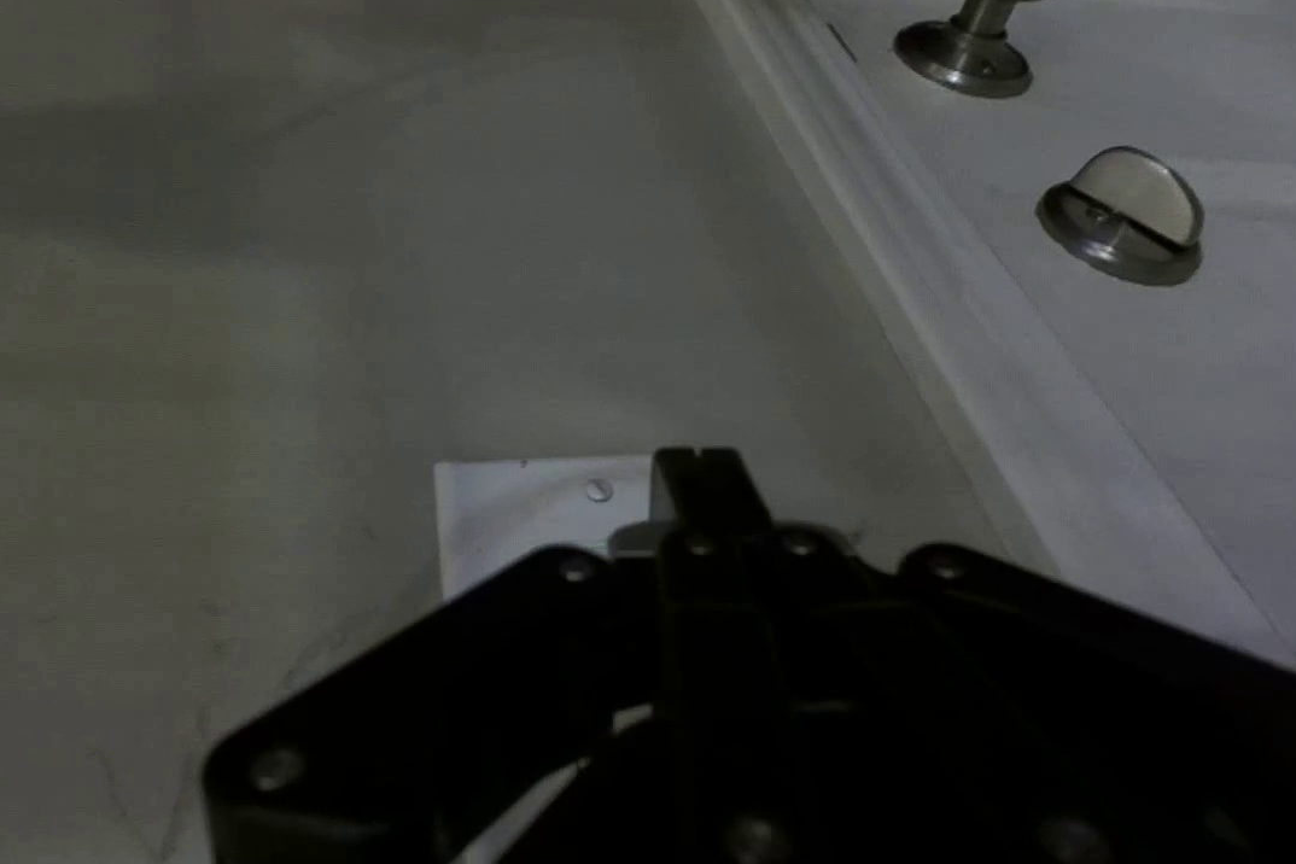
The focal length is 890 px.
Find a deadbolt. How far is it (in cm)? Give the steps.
Position in the image: (1126, 217)
Endpoints: (1076, 175), (1196, 271)
Size in the image = sqrt((1196 - 1076)**2 + (271 - 175)**2) = 154 px
Physical size ~ 5.8 cm
Depth = focal length * physical size / size in the image = 890 * 5.8 / 154 = 33.5 cm
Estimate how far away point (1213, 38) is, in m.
0.524
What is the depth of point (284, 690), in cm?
18.6
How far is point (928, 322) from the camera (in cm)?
28.1
